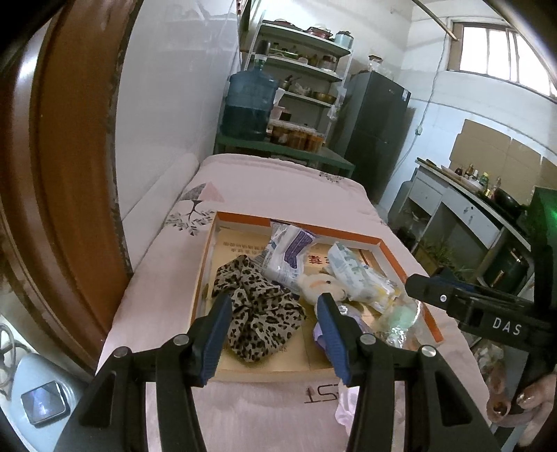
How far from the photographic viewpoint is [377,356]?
0.204ft

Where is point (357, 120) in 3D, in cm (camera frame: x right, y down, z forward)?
(80.8, -121.2, 177.6)

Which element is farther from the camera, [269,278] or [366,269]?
[366,269]

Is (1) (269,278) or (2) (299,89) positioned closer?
(1) (269,278)

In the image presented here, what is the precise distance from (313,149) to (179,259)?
1086mm

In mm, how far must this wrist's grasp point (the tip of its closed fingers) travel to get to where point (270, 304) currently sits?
72

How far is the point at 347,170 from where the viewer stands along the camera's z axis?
1.192 m

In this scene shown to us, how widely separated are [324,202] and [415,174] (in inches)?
53.72

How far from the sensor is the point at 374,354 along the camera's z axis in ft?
0.207

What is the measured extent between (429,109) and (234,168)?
7.572 ft

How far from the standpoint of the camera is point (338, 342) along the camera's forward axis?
77mm

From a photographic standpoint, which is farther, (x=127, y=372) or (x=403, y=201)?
(x=403, y=201)

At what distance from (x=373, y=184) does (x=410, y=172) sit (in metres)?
0.489

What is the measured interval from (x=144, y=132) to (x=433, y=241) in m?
1.682

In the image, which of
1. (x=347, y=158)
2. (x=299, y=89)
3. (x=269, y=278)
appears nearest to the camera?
(x=269, y=278)

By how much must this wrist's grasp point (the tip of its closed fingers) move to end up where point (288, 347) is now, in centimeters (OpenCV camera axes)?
(1.1, 6.8, 5.9)

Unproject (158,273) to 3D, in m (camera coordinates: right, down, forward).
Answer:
(-0.141, 0.038, 0.225)

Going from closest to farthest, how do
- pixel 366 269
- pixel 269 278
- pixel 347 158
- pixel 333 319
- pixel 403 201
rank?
pixel 333 319
pixel 269 278
pixel 366 269
pixel 403 201
pixel 347 158

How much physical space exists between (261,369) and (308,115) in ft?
8.134

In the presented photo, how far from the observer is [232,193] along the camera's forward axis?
1.448 ft

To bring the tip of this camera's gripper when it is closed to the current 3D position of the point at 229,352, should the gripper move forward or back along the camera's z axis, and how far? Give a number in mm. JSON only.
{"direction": "forward", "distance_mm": 40}

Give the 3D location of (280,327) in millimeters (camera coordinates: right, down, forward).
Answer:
(4, 81, 190)

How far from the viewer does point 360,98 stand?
1.670 metres

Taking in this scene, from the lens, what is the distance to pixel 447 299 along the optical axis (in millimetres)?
105

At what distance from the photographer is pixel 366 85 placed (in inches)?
60.99

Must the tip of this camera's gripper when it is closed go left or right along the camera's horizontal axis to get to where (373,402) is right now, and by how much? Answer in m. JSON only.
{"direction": "right", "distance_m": 0.028}

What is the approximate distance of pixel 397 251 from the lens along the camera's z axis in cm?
42.3
